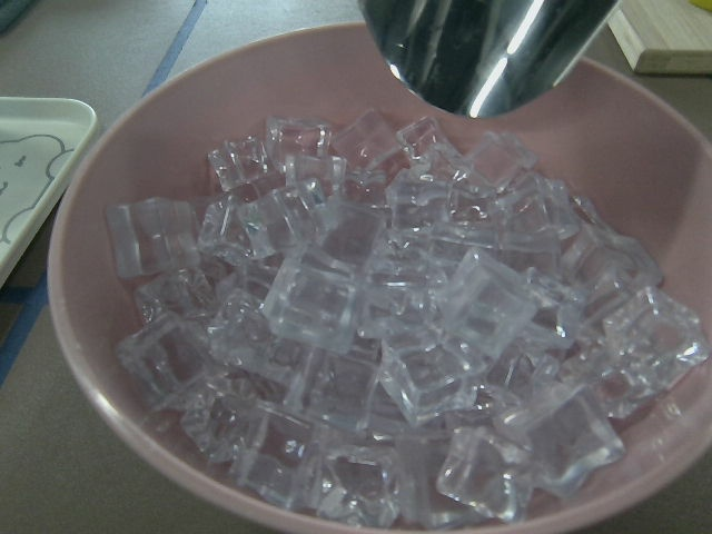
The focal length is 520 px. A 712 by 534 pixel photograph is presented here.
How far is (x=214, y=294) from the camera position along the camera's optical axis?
0.604 ft

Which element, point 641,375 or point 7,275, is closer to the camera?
point 641,375

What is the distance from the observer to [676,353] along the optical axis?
0.476 ft

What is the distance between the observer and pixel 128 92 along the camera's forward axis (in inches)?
14.36

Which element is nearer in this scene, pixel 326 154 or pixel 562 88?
pixel 562 88

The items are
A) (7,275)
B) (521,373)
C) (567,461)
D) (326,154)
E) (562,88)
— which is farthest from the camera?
(7,275)

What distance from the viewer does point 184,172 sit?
0.20 meters

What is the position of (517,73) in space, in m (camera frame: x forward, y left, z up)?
(0.155, -0.048, 0.059)

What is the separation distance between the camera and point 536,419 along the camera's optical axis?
0.14 m

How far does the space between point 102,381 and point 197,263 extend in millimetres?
72

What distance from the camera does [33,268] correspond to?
26.4cm

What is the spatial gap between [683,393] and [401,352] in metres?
0.08

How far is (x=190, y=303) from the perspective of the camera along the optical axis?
0.18m

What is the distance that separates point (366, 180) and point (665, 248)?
0.12 metres

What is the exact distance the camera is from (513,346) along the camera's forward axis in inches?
6.48

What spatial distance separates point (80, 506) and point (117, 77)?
0.30m

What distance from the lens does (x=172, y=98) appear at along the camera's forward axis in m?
0.19

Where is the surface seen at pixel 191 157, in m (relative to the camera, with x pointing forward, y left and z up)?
(0.205, 0.065, 0.045)

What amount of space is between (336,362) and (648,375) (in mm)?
91

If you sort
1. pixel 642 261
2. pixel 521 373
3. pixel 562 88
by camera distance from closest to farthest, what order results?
pixel 521 373, pixel 642 261, pixel 562 88

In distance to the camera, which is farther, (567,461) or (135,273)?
(135,273)

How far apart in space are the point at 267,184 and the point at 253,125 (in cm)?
3.0

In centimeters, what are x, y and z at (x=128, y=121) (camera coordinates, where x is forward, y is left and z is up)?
(17.8, 7.9, 5.1)
